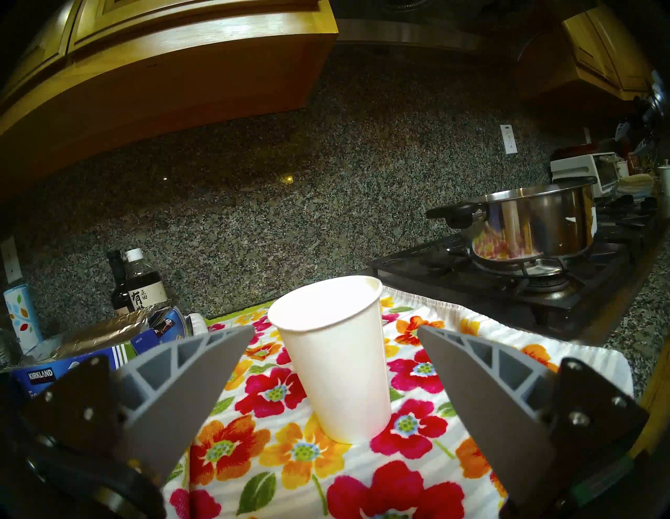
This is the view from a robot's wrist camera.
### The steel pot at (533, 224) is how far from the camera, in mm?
276

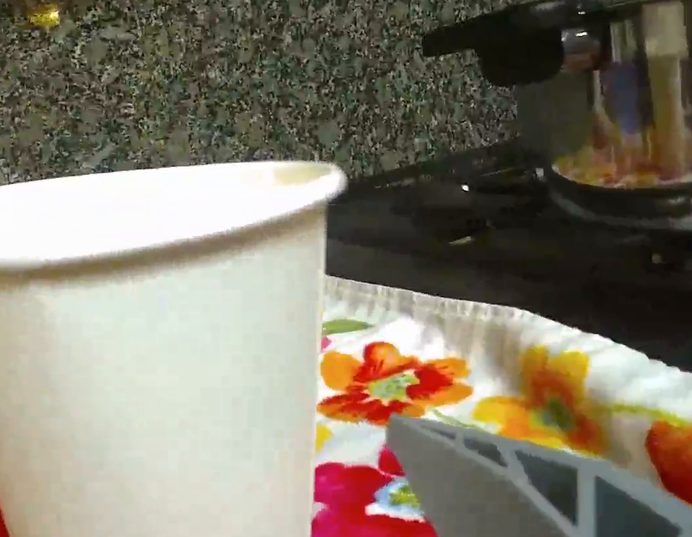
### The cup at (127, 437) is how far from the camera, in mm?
92

